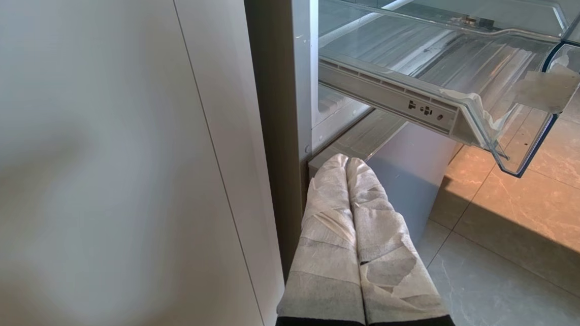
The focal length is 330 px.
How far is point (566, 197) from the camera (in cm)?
148.2
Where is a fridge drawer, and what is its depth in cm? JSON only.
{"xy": [410, 51], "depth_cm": 55.2}
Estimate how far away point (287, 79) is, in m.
0.357
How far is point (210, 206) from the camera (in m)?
0.366
